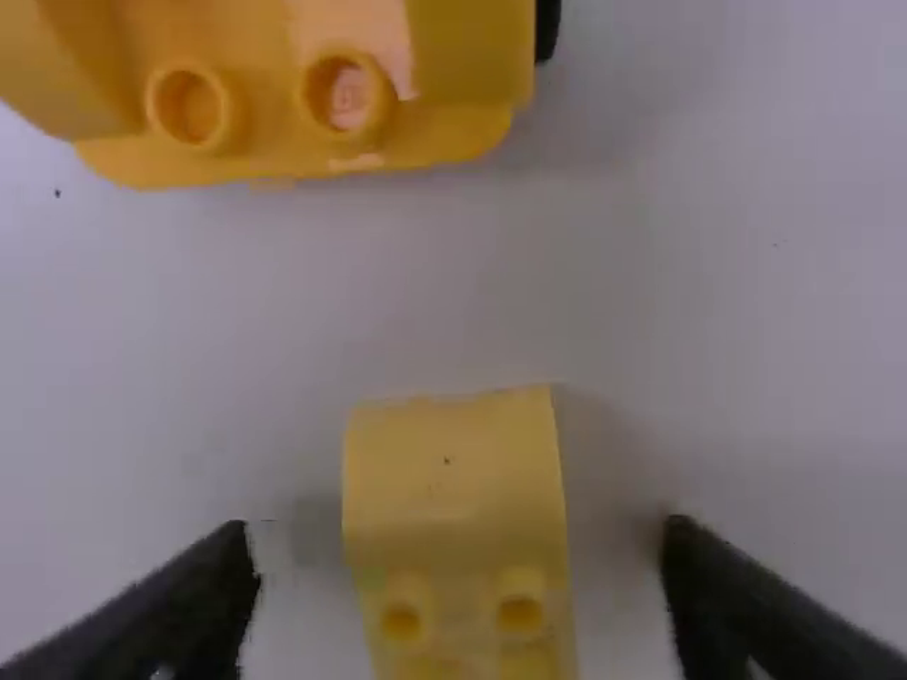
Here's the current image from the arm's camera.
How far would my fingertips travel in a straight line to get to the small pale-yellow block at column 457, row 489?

I estimate 27 millimetres.

